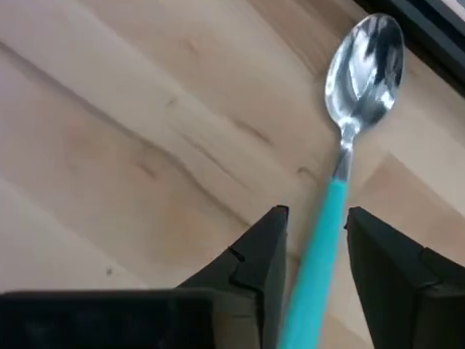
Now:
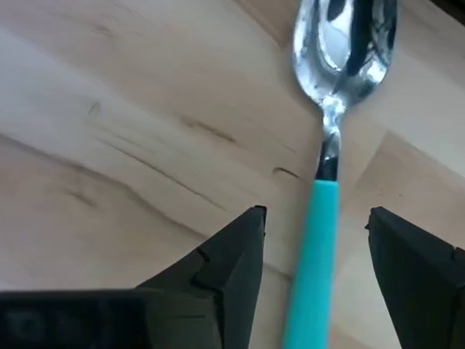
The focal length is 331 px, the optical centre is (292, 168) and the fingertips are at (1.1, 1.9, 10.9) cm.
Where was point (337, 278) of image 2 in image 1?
[336, 271]
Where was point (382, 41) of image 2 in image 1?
[392, 81]
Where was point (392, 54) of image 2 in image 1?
[398, 91]
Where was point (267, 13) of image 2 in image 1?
[308, 54]
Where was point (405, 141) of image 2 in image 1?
[401, 163]
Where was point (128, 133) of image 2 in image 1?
[193, 125]
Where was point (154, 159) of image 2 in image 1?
[208, 148]
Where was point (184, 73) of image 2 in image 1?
[242, 87]
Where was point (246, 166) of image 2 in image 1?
[277, 163]
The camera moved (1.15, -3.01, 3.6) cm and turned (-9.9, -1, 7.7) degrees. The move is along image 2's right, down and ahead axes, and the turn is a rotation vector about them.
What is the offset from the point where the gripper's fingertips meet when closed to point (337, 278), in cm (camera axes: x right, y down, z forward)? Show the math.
In image 1: (336, 271)
Lens distortion: small
Corrected for the turn = (336, 271) rotated by (9.9, 1, -7.7) degrees = (349, 204)
Disparity in y = 204 - 278 = -74 px
Pixels from centre = 204 - 168 = 36 px
Depth = (focal length * move down - pixels from centre * move ahead) / disparity = (331 * (-3.01) - 36 * 3.6) / (-74) = (-996.31 - 129.6) / (-74) = -1125.91 / (-74) = 15.2 cm
Right of the camera = (x - centre x) * depth / focal length = (337 - 292) * 15.2 / 331 = 2.1 cm
Down from the camera = (y - centre y) * depth / focal length = (278 - 168) * 15.2 / 331 = 5.1 cm
Offset = (right, down, depth) - fingertips = (2.1, 5.1, 15.2) - (1.1, 1.9, 10.9) = (1.0, 3.2, 4.3) cm
Between the fingers? no
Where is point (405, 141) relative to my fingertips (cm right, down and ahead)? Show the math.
In image 1: (401, 163)
Lens distortion: small
Corrected for the turn = (401, 163) rotated by (9.9, 1, -7.7) degrees = (404, 90)
Disparity in y = 90 - 141 = -51 px
Pixels from centre = 90 - 168 = -78 px
Depth = (focal length * move down - pixels from centre * move ahead) / disparity = (331 * (-3.01) - (-78) * 3.6) / (-51) = (-996.31 - (-280.8)) / (-51) = -715.51 / (-51) = 14.0 cm
Right of the camera = (x - centre x) * depth / focal length = (405 - 292) * 14.0 / 331 = 4.8 cm
Down from the camera = (y - centre y) * depth / focal length = (141 - 168) * 14.0 / 331 = -1.1 cm
Offset = (right, down, depth) - fingertips = (4.8, -1.1, 14.0) - (1.1, 1.9, 10.9) = (3.7, -3.0, 3.1) cm
Between the fingers? no
